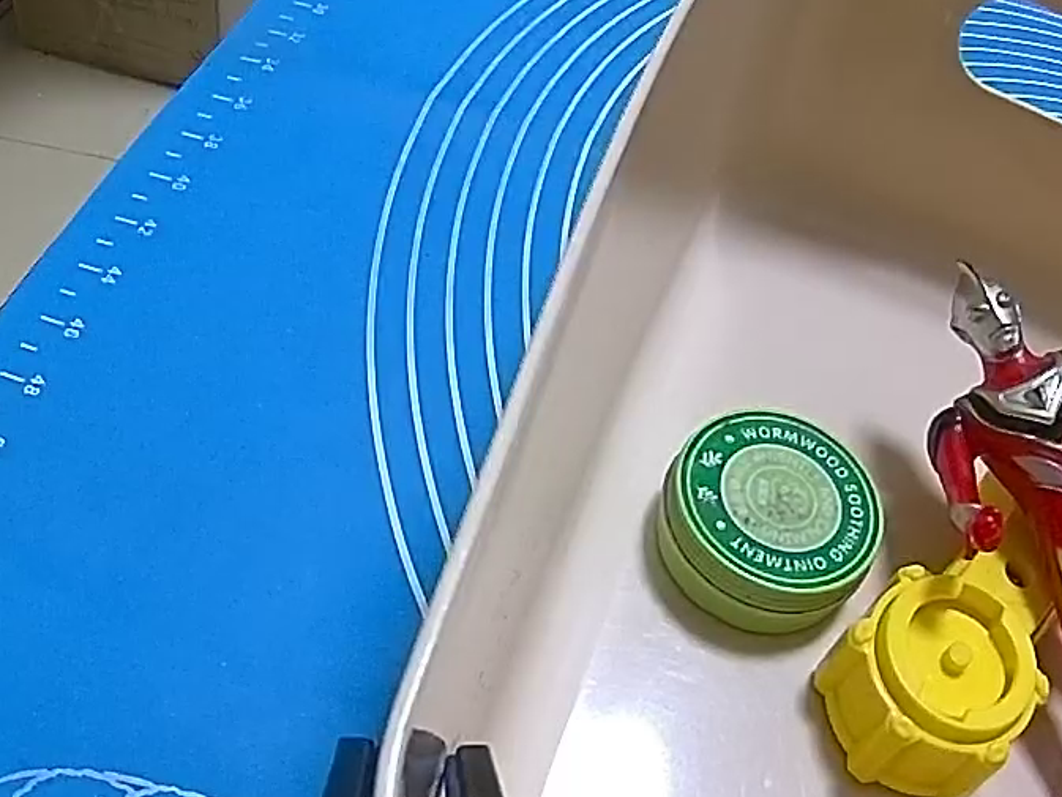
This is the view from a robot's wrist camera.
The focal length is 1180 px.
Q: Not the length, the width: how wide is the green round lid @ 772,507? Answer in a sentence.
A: My estimate is 4.7 cm.
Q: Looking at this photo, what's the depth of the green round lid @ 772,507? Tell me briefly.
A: Around 24.6 cm.
